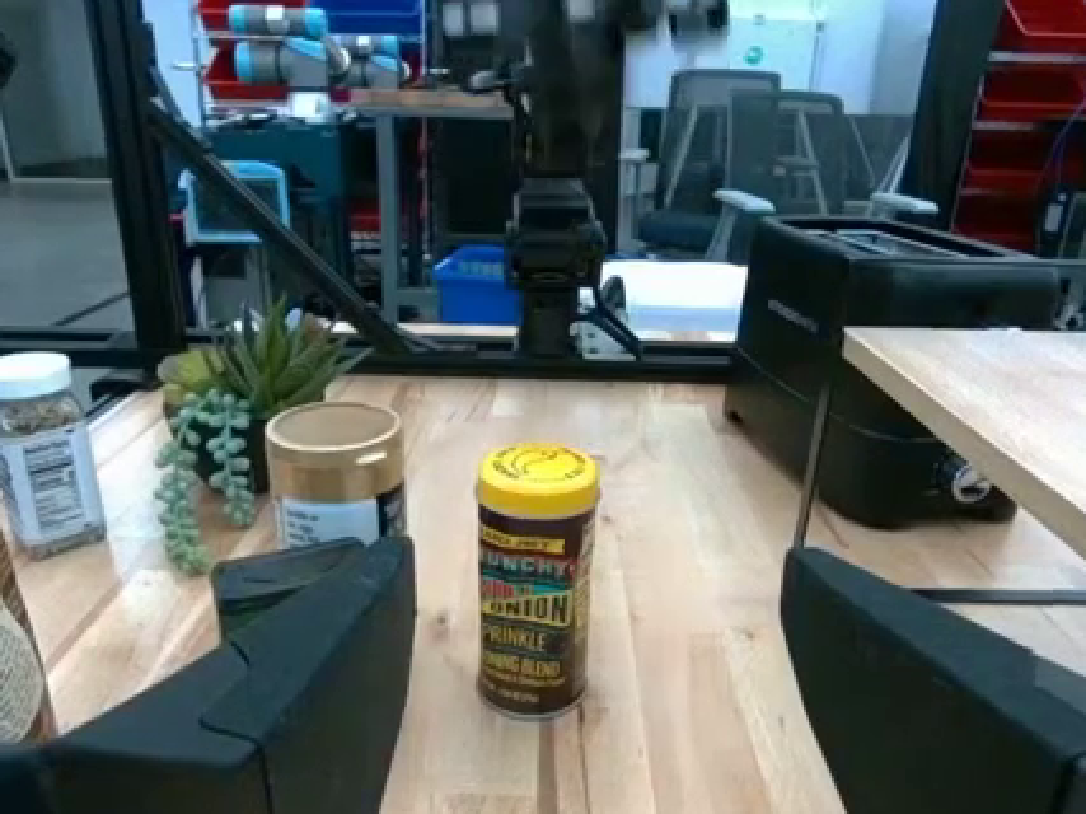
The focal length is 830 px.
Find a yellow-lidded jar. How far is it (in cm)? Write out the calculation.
Pixel: (537, 614)
Edges: (537, 443), (537, 713)
Span in pixels = 713 - 443 = 270 px
True span ≈ 11.3 cm
Distance from the camera = focal length * true span / span in pixels = 830 * 11.3 / 270 = 34.7 cm
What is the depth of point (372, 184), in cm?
303.2
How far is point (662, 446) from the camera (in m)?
0.621
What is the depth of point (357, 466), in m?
0.335
